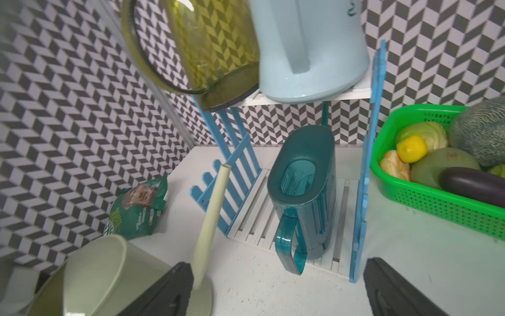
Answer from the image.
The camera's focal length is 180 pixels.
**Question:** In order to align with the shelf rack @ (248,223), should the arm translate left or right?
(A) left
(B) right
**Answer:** (A) left

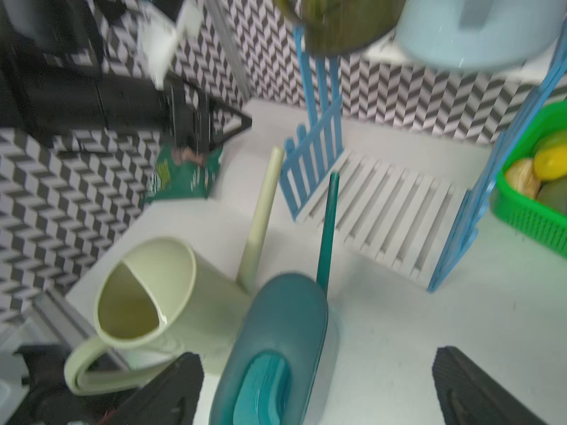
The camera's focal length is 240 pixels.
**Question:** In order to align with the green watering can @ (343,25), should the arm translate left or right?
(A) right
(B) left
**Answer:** (A) right

